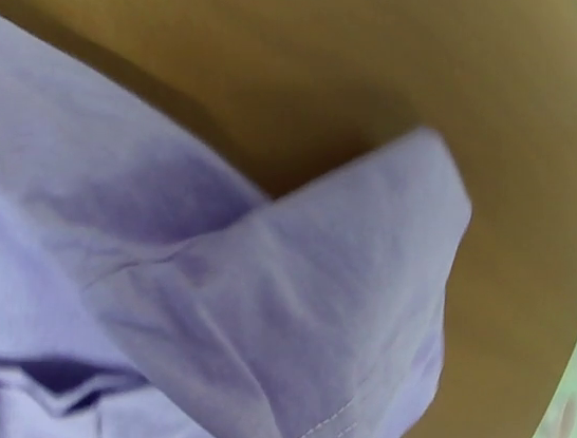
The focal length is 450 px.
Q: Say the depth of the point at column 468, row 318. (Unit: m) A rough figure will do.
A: Roughly 0.27 metres from the viewpoint.
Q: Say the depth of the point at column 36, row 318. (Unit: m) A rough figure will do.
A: Roughly 0.14 metres from the viewpoint.
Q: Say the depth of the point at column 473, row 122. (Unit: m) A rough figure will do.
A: Roughly 0.24 metres from the viewpoint.
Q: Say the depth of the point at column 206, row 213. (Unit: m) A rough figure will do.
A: Roughly 0.16 metres from the viewpoint.
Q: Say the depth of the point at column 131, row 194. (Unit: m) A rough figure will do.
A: Roughly 0.14 metres from the viewpoint.
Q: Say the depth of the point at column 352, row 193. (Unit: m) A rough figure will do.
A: Roughly 0.17 metres from the viewpoint.
